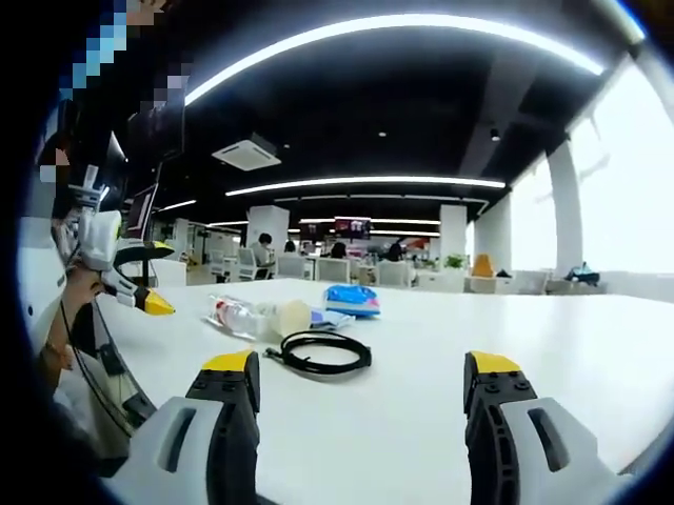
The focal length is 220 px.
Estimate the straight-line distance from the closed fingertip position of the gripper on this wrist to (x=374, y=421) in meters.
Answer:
0.098

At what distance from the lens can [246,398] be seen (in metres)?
0.068

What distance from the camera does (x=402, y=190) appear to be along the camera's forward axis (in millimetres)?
4722

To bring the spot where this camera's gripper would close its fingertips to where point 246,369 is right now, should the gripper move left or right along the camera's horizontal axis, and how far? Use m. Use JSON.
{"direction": "left", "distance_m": 0.063}

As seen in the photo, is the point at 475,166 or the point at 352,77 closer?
the point at 352,77

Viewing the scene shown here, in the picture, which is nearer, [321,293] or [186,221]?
[321,293]

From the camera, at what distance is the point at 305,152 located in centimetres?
339.8

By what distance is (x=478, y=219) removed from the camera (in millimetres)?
4886

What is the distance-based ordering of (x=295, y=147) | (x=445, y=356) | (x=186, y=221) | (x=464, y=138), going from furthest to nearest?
1. (x=186, y=221)
2. (x=295, y=147)
3. (x=464, y=138)
4. (x=445, y=356)

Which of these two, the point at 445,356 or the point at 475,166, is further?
the point at 475,166

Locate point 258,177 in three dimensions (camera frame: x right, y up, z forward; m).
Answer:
(-2.102, 1.646, 4.147)

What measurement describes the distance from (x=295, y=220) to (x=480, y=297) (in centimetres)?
460.1

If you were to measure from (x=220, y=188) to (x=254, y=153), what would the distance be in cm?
212.8

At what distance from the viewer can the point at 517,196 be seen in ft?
10.092

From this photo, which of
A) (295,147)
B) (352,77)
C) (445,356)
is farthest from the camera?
(295,147)

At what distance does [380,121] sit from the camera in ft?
8.582

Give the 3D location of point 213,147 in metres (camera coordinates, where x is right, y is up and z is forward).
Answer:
(-2.493, 1.850, 2.897)

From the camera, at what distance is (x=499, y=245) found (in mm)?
3743

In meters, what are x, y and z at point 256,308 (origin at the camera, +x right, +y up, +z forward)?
(-0.186, -0.097, 0.368)

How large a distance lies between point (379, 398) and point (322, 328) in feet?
0.761

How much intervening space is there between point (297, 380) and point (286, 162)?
4.121 m

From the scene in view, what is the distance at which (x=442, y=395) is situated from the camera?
199 mm

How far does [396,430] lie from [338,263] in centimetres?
265.2

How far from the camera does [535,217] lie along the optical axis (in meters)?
2.514

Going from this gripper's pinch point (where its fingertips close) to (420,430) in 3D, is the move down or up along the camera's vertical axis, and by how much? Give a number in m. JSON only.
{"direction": "down", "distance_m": 0.095}

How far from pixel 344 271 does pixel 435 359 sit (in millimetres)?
2465

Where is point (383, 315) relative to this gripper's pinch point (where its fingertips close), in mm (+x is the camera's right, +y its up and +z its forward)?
(57, -107, 466)
